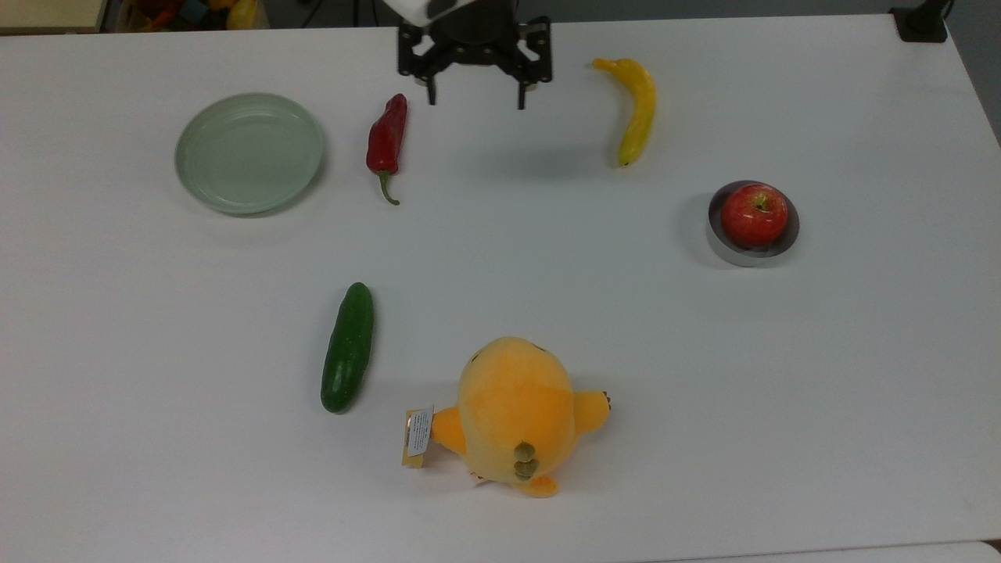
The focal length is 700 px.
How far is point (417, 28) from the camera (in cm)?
64.4
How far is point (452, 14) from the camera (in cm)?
59.0
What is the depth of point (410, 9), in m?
0.530
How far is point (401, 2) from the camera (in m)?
0.532
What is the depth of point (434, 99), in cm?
72.2
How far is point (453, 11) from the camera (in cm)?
58.7
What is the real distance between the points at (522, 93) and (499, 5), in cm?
12.8
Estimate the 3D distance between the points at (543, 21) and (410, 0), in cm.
16.0
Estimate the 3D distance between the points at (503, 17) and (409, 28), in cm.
9.4
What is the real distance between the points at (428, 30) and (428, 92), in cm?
7.9
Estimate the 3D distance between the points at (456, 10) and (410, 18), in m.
0.061
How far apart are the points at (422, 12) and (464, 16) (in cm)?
6.3
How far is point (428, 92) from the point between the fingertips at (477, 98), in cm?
5.3
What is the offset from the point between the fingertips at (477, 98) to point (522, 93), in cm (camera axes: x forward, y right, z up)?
-2.8, 4.6, -0.2
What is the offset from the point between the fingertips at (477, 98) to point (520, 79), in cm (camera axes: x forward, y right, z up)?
-4.8, 4.4, 0.7
